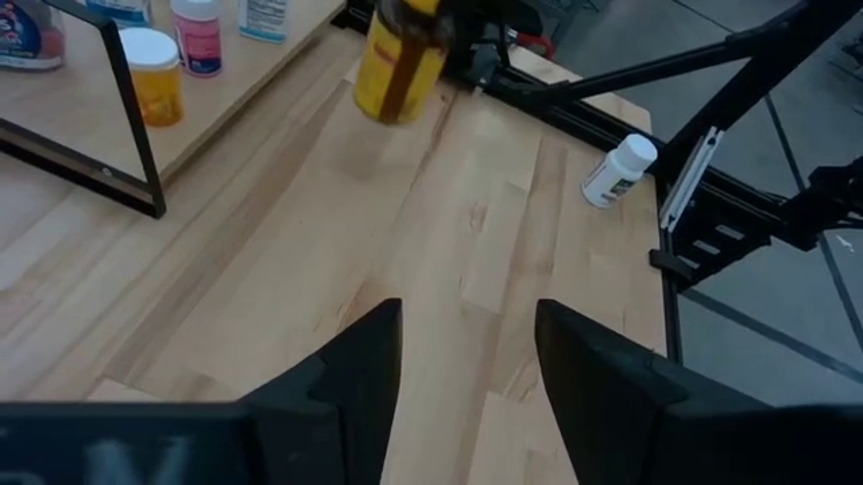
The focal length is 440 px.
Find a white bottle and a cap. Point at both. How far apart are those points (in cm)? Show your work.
White bottle: pixel (618, 173), depth ≈ 54.3 cm
Cap: pixel (637, 154), depth ≈ 52.4 cm
Difference in the image plane ≈ 2.5 cm
Depth difference = 54.3 − 52.4 = 1.9 cm
Total distance = √(difference in the image plane² + depth difference²) = √(2.5² + 1.9²) = 3.1 cm
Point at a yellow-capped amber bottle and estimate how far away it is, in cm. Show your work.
Pixel: (409, 31)
Opposite edges: (365, 49), (441, 69)
Size in pixels = √((441 − 365)² + (69 − 49)²) = 79 px
True size ≈ 6.9 cm
Depth = focal length × true size ÷ size in pixels = 440 × 6.9 ÷ 79 = 38.4 cm
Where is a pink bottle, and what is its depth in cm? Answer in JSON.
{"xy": [208, 65], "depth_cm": 41.7}
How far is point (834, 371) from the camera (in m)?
1.860
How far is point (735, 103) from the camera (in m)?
0.571
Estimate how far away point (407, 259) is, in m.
0.441
